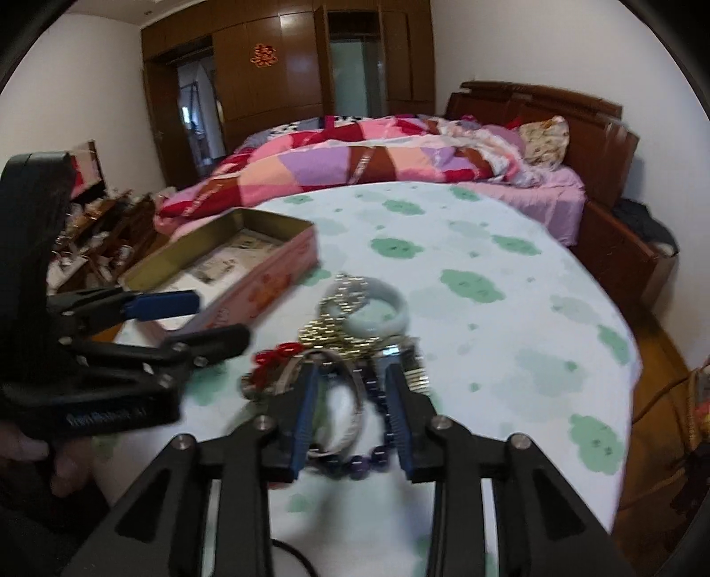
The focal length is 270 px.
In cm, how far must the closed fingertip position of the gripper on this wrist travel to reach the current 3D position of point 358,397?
5.6

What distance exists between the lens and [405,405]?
0.090m

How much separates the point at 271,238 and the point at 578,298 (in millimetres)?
394

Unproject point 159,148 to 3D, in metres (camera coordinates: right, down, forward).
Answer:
(-2.289, -1.890, 2.330)

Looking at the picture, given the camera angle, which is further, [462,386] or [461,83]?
[461,83]

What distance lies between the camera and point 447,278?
10.76 inches

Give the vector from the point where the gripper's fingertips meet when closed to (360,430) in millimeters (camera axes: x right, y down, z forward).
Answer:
(8, 47, 35)

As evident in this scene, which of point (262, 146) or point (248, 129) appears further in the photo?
point (248, 129)

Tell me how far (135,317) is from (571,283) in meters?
0.422

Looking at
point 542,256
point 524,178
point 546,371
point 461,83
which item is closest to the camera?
point 546,371

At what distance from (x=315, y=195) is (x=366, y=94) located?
3.808 m

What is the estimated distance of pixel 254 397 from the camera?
160 mm

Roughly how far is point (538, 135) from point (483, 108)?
0.897 meters

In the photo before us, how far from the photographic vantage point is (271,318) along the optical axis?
25.1 cm

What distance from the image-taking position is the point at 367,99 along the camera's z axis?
3.102 metres

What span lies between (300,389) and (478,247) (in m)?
0.300

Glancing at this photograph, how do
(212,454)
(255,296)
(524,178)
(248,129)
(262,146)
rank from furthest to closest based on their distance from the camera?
(248,129), (262,146), (524,178), (255,296), (212,454)

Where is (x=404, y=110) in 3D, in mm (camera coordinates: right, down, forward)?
(701, -2353, 2669)

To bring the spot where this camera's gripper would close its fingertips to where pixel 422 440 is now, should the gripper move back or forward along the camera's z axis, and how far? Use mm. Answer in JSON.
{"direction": "back", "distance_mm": 56}

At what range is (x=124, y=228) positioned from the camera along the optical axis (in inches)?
60.10

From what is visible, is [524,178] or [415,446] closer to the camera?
[415,446]

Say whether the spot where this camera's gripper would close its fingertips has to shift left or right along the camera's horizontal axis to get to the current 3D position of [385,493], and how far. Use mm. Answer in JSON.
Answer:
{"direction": "right", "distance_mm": 21}

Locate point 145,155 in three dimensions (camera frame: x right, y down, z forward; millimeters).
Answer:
(-2280, -1674, 2096)

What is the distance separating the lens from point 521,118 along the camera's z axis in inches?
48.25

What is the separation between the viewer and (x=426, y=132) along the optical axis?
1.177 metres

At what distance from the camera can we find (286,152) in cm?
94.5

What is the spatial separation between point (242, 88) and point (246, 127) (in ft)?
1.664
